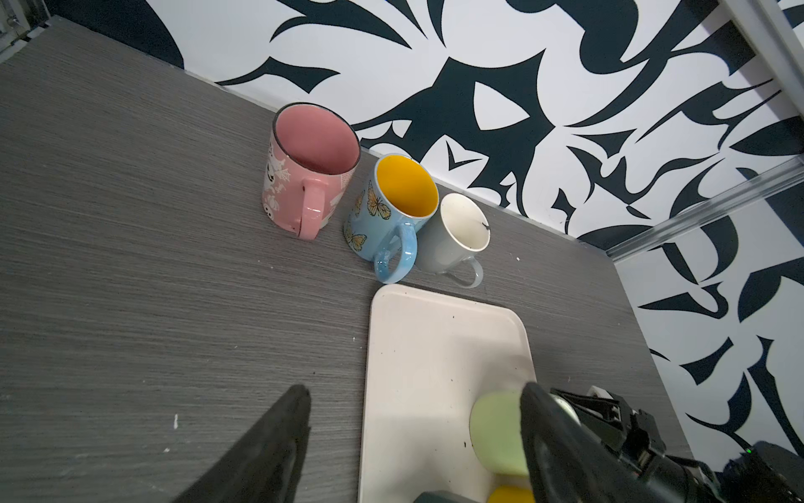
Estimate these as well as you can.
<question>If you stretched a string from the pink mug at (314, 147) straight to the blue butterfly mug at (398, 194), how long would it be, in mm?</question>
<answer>113 mm.</answer>
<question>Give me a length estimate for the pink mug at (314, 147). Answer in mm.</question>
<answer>134 mm.</answer>
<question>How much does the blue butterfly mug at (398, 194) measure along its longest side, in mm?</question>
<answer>128 mm.</answer>
